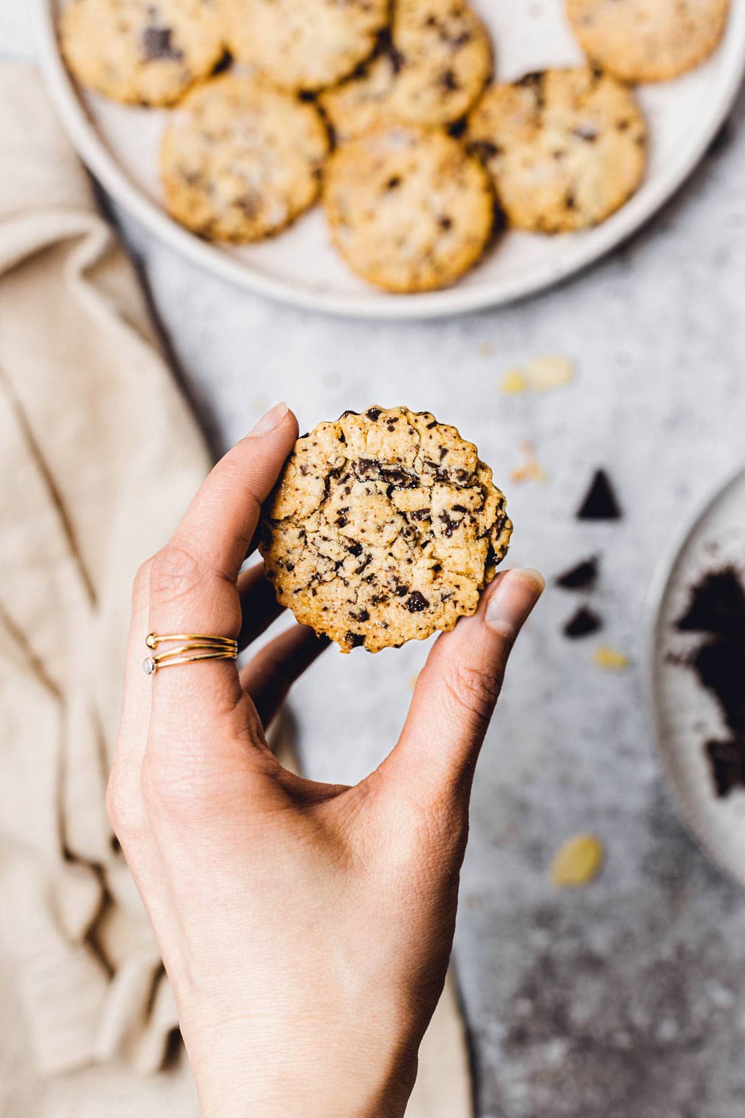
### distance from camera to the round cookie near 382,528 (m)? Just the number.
0.300

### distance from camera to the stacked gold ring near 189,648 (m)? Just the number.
0.283

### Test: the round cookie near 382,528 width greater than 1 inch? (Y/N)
Y

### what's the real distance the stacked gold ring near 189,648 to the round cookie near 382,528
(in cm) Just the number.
5.1

